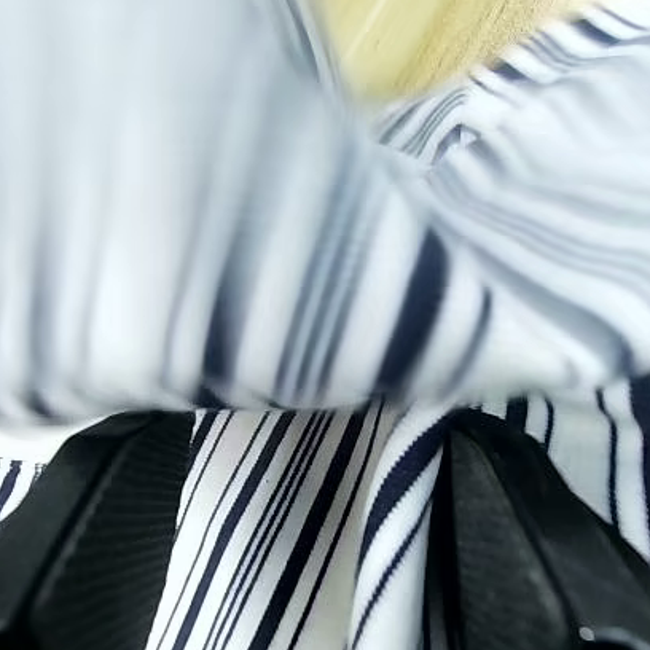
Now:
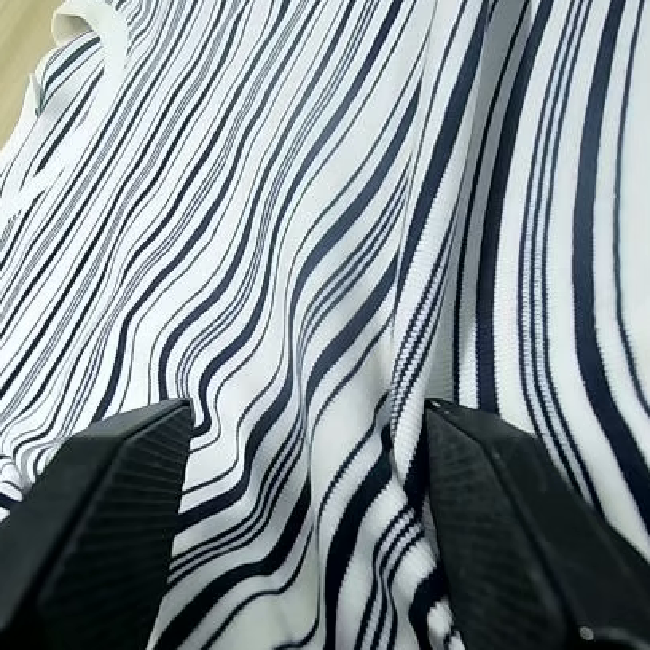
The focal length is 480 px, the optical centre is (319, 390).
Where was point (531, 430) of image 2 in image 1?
moved
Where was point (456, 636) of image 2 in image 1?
moved
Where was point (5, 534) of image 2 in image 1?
on the gripper
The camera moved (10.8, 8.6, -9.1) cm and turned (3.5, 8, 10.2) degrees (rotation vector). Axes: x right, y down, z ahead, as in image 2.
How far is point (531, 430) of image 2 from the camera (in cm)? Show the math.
Same point in image 1: it moved, so can't triangulate
Estimated depth ≈ 9.1 cm
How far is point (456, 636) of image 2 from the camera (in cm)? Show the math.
Same point in image 1: it moved, so can't triangulate
Estimated depth ≈ 7.9 cm
